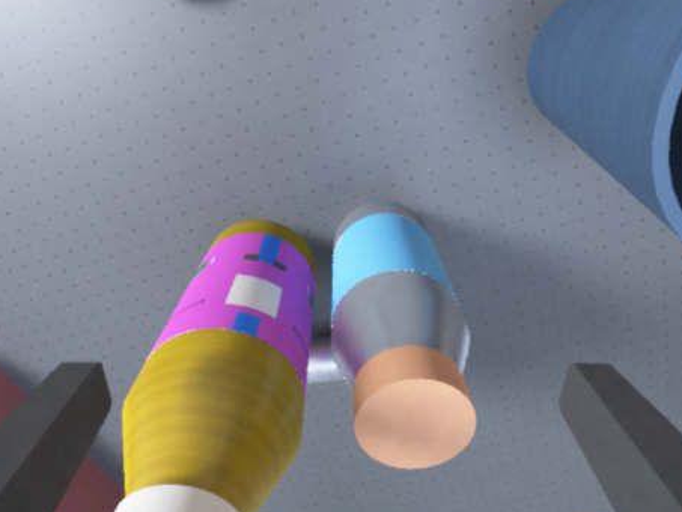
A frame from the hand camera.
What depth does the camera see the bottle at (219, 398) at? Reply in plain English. Maybe 11.6 centimetres.
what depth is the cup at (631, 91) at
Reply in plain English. It's roughly 10.2 centimetres from the lens.
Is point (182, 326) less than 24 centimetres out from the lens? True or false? True
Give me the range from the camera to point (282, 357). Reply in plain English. Close to 13.8 centimetres.
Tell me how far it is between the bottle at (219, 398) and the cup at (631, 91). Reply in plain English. Just about 11.4 centimetres.
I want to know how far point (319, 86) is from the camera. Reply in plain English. Roughly 18.6 centimetres.
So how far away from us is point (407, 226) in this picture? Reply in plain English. Estimated at 18.3 centimetres.
